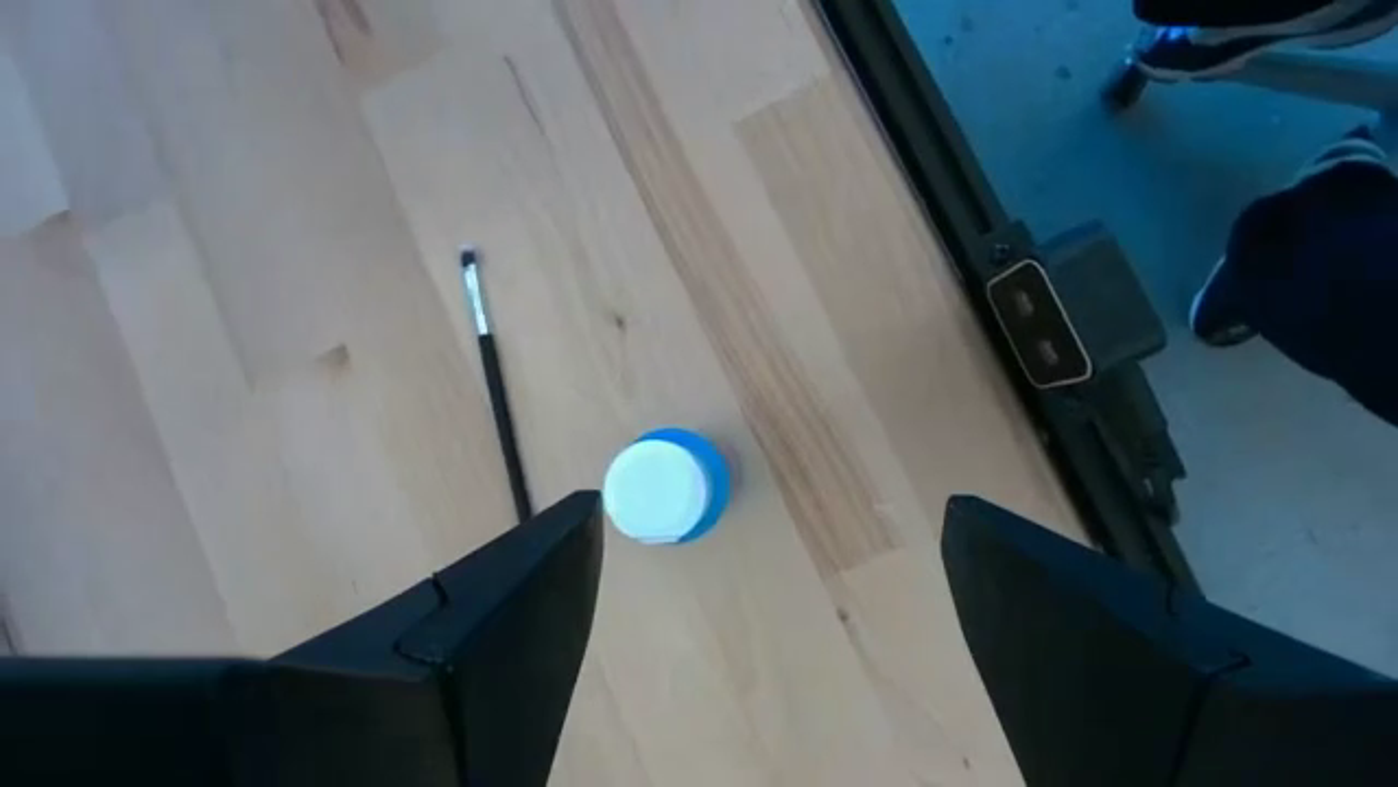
Can you estimate how wide the white cap at pixel x=658, y=479 actually is?
(A) 0.03 metres
(B) 0.01 metres
(C) 0.12 metres
(D) 0.06 metres
=> (A)
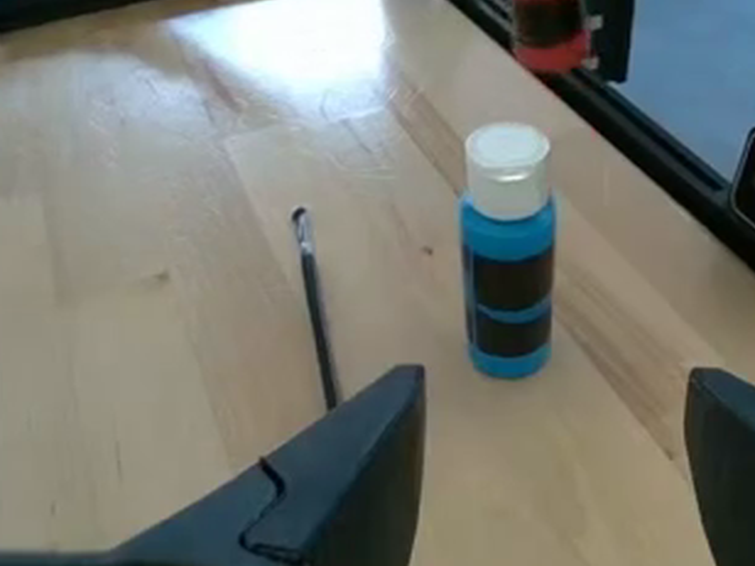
Can you estimate how wide the blue paint bottle at pixel x=508, y=204 actually is?
(A) 0.05 metres
(B) 0.03 metres
(C) 0.02 metres
=> (B)
